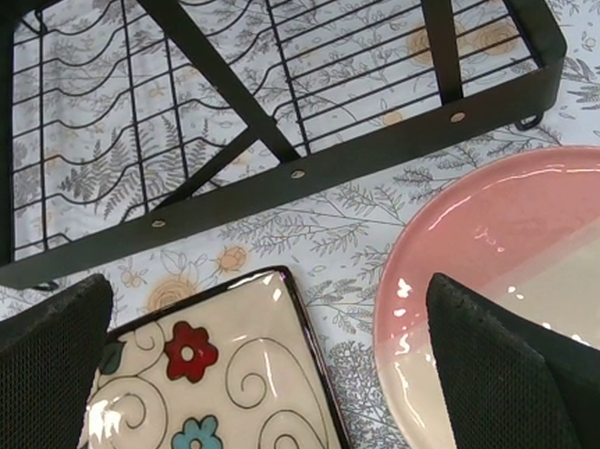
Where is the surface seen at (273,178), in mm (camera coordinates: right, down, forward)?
(-16, -27, 323)

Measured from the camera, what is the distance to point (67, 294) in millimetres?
122

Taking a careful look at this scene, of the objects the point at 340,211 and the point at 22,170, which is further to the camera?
the point at 22,170

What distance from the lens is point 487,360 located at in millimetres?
107

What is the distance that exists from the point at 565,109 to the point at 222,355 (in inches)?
10.39

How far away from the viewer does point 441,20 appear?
23.6cm

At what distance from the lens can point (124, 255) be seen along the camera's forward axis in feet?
1.27

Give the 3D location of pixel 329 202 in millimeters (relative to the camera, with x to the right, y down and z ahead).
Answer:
(19, -15, 372)

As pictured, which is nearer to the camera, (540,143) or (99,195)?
(540,143)

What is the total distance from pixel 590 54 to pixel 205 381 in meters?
0.32

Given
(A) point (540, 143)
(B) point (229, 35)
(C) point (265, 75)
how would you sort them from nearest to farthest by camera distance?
(A) point (540, 143), (C) point (265, 75), (B) point (229, 35)

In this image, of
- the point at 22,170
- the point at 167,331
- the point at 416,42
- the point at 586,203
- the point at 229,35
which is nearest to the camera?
the point at 586,203

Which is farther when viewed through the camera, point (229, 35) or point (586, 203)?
point (229, 35)

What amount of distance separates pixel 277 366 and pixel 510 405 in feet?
0.82

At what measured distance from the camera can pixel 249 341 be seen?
0.34 meters

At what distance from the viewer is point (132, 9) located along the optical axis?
0.48 meters

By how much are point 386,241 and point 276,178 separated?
83 millimetres

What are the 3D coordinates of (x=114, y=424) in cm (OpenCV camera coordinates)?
(-12.3, 13.3, 35.8)

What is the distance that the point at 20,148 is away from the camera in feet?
1.61

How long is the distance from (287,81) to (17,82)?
30.2 cm

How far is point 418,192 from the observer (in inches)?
13.96

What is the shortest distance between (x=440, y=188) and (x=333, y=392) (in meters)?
0.14

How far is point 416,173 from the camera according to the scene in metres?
0.36
